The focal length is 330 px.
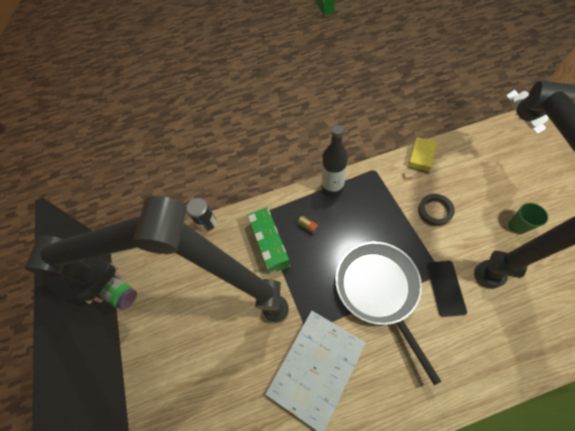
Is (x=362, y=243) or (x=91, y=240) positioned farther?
(x=362, y=243)

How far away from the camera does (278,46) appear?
253.5 cm

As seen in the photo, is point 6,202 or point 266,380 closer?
point 266,380

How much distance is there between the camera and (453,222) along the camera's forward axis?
1063 millimetres

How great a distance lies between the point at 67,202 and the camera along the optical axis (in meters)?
2.041

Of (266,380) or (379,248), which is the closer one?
(266,380)

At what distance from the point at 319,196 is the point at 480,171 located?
560 millimetres

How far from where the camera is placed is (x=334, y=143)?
0.913 meters

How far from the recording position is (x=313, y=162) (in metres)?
2.039

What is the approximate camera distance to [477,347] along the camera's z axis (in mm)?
898

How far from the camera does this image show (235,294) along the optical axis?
1011 millimetres

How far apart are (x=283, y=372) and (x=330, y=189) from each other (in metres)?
0.567

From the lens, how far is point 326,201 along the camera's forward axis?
1.129m

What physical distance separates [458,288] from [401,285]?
0.162 m

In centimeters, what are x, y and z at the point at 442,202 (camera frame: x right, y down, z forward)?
(50.8, -4.3, 108.5)

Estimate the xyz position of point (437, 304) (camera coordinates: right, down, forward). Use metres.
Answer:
(0.429, 0.256, 0.949)

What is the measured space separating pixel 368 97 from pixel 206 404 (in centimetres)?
203.1
